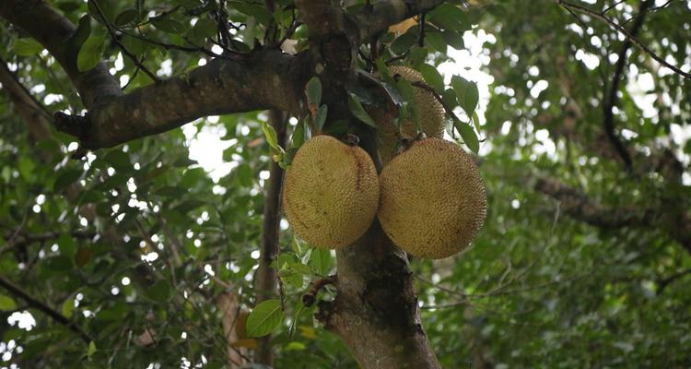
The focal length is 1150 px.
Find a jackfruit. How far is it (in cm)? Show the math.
Pixel: (431, 199)
Endpoints: (431, 257), (432, 138)
Apparent size = sqrt((432 - 431)**2 + (257 - 138)**2) = 119 px
Real size ~ 29.0 cm
Distance = focal length * real size / apparent size = 1150 * 29.0 / 119 = 280.3 cm
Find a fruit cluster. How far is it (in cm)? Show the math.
Pixel: (395, 196)
Endpoints: (283, 192), (484, 186)
Apparent size = sqrt((484 - 283)**2 + (192 - 186)**2) = 201 px
Real size ~ 48.9 cm
Distance = focal length * real size / apparent size = 1150 * 48.9 / 201 = 279.8 cm
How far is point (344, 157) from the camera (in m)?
2.763
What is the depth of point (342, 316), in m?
2.837
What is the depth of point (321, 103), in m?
2.856
